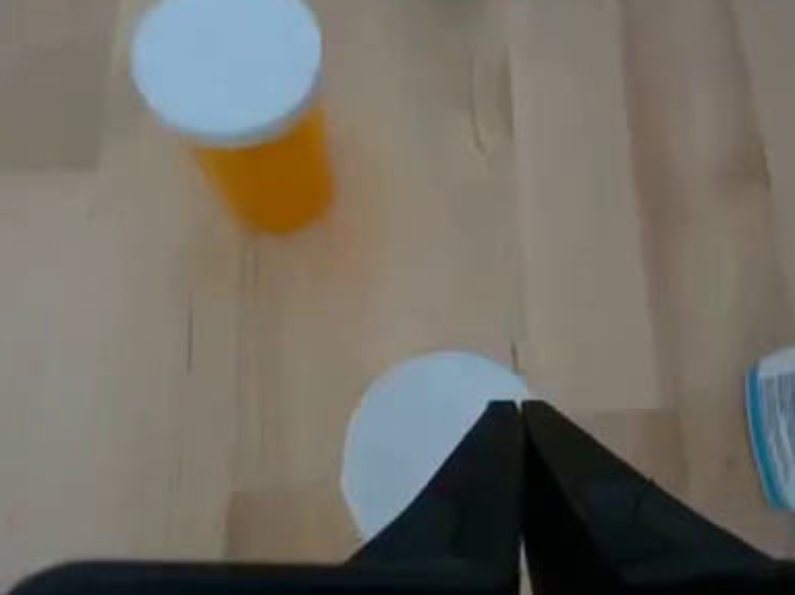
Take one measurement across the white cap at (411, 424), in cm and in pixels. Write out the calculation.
Physical size: about 4.0 cm
Endpoints: (342, 488), (486, 357)
Size in pixels = sqrt((486 - 342)^2 + (488 - 357)^2) = 195 px
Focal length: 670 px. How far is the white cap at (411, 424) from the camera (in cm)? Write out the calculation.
Depth = focal length * physical size / size in pixels = 670 * 4.0 / 195 = 13.7 cm
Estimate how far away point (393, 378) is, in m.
0.141
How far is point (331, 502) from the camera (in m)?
0.197
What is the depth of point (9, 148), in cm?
21.8
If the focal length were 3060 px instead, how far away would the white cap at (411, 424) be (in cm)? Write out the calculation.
Depth = focal length * physical size / size in pixels = 3060 * 4.0 / 195 = 62.8 cm
